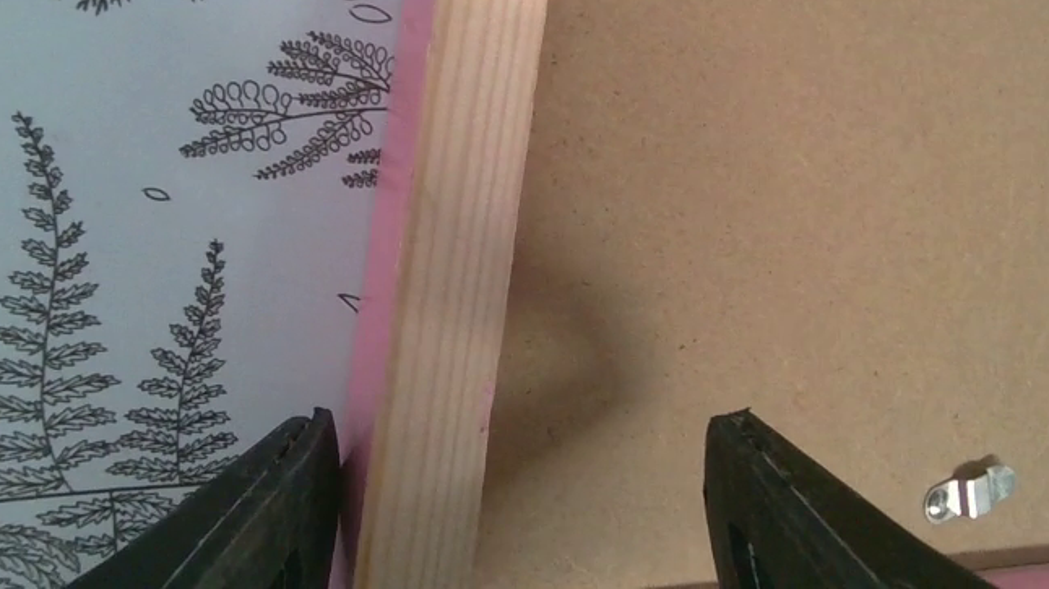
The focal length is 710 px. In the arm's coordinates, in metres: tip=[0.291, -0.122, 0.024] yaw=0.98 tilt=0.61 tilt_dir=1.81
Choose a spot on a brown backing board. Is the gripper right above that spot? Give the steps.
Brown backing board: at (856, 223)
Spot straight below the gripper: (510, 443)
Offset right in the picture: about 0.080 m
Offset up in the picture: about 0.027 m
Picture right, in the arm's axes = (cos(yaw), sin(yaw)) = (cos(0.98), sin(0.98)) = (0.557, 0.830)
Picture up, in the arm's axes = (-sin(yaw), cos(yaw)) = (-0.830, 0.557)
Move = offset right * picture right + offset up * picture up = 0.080 * (0.557, 0.830) + 0.027 * (-0.830, 0.557) = (0.022, 0.081) m
Goal = tip + move = (0.291, -0.122) + (0.022, 0.081) = (0.313, -0.041) m
Distance to move = sqrt(0.022^2 + 0.081^2) = 0.084 m
Lined up (within 0.02 m)? 0.084 >= 0.02, so no
